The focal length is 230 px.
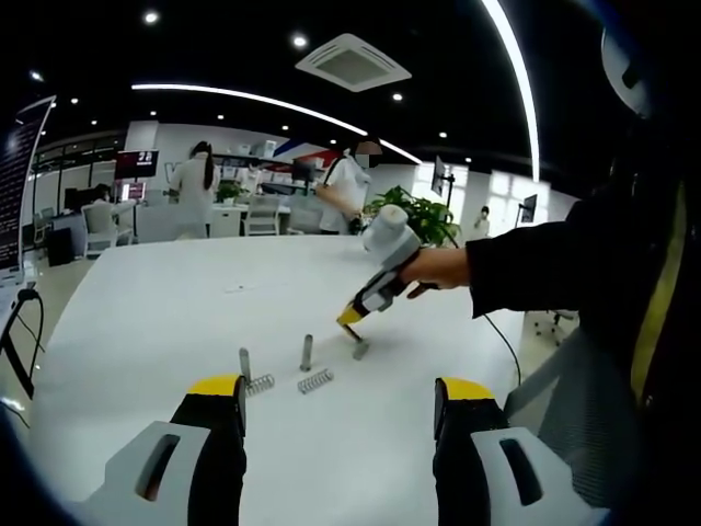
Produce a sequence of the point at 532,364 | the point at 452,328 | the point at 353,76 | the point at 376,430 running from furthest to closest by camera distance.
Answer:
the point at 353,76 > the point at 532,364 > the point at 452,328 > the point at 376,430

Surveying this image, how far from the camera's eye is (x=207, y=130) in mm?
3981

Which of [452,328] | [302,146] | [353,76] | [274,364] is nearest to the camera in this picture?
[274,364]

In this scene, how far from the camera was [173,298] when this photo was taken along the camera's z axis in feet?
1.362

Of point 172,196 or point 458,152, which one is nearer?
point 172,196

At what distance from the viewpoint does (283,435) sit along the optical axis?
20.0 cm

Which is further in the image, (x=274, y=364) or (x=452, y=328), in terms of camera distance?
(x=452, y=328)

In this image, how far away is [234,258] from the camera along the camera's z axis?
30.09 inches

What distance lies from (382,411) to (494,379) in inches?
9.05

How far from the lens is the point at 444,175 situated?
2.317 meters

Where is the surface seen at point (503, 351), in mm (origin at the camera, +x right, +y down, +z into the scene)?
(357, 179, 412)

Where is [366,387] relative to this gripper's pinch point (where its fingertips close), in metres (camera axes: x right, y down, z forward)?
(0.026, 0.104, 0.181)

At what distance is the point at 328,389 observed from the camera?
0.283 meters

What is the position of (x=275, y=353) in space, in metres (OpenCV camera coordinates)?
(-0.109, 0.127, 0.336)

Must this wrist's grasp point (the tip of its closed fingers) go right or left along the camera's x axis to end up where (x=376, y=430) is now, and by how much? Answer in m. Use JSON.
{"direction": "right", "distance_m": 0.033}

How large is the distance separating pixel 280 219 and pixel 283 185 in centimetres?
232.7

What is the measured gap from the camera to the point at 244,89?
2.745 metres

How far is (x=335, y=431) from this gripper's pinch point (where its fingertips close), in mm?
160

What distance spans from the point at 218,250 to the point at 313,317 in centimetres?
59.0

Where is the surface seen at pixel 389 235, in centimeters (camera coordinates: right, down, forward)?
(5.8, -4.8, 29.9)

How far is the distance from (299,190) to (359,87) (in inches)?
120.02

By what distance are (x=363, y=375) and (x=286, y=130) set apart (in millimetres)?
6349

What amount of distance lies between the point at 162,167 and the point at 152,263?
5.101 metres

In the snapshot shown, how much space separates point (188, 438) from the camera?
44 mm

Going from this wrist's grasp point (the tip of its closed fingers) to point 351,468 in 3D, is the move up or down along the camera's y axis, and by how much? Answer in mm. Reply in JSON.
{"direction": "down", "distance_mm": 139}

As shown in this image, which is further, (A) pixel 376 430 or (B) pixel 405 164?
(B) pixel 405 164

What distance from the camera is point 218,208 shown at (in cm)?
258.1
